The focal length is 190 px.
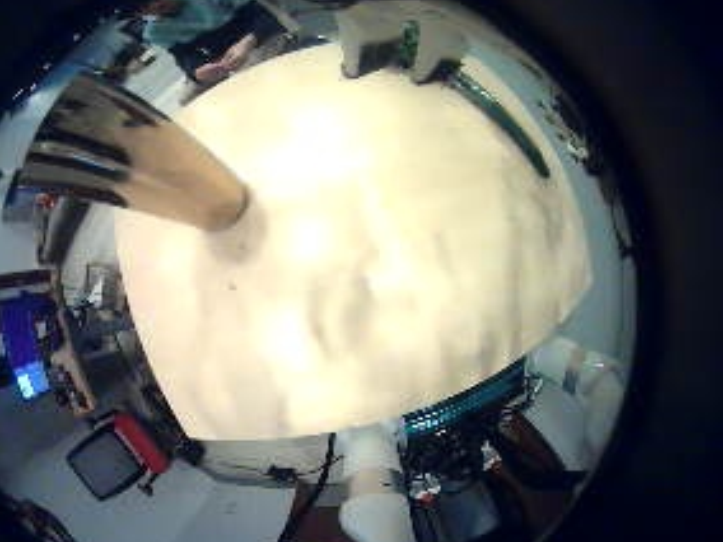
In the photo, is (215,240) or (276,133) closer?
(215,240)

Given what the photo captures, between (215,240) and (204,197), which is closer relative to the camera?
(204,197)

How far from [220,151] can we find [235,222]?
15.1 cm

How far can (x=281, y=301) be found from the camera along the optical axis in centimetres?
25.2

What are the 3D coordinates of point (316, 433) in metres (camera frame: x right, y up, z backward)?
(-0.054, -0.279, -0.251)

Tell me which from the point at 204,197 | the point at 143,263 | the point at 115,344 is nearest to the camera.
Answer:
the point at 204,197

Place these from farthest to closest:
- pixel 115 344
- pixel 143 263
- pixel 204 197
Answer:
pixel 115 344 > pixel 143 263 > pixel 204 197

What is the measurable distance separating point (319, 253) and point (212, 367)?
10.67 inches

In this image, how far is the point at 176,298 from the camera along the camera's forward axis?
223 millimetres

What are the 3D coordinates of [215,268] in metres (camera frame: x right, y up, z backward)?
(-0.223, 0.012, -0.238)

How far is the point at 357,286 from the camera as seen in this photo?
0.269 metres

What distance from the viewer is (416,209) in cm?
28.6

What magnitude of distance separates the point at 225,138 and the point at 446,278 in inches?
17.01

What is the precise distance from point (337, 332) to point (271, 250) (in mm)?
152

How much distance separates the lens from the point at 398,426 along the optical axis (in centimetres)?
30.5

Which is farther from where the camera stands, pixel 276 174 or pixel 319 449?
pixel 319 449

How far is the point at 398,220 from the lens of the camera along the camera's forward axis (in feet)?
0.921

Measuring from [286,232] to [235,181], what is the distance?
103 millimetres

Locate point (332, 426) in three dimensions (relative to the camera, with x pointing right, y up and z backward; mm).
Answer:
(-29, -257, -256)

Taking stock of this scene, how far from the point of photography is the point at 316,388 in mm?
254

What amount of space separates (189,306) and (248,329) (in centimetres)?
12.2

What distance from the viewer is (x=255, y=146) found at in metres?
0.258

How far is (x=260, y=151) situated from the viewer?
258mm
